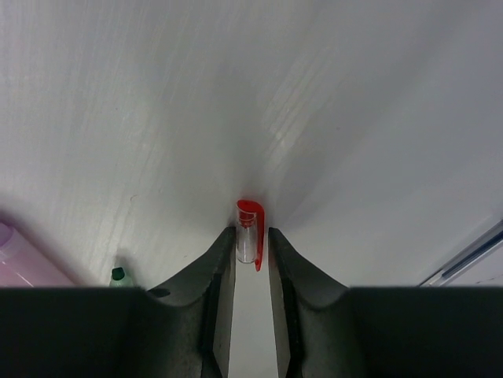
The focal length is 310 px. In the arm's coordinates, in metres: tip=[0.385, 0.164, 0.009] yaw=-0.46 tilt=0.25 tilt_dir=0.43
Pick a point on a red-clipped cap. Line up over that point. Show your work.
Red-clipped cap: at (247, 232)
Going straight down, the gripper lands at: (251, 232)
Gap right in the picture: about -0.003 m
Gap up in the picture: about 0.005 m
Picture right, in the arm's axes = (cos(yaw), sin(yaw)) = (cos(-0.46), sin(-0.46)) = (0.896, -0.444)
Picture up, in the arm's axes = (-sin(yaw), cos(yaw)) = (0.444, 0.896)
Move = gap right * picture right + gap up * picture up = -0.003 * (0.896, -0.444) + 0.005 * (0.444, 0.896) = (0.000, 0.006) m
Goal = tip + move = (0.385, 0.164) + (0.000, 0.006) = (0.385, 0.170) m
Distance to move = sqrt(0.000^2 + 0.006^2) = 0.006 m
Lined up to begin with (within 0.02 m)? 0.006 < 0.02, so yes
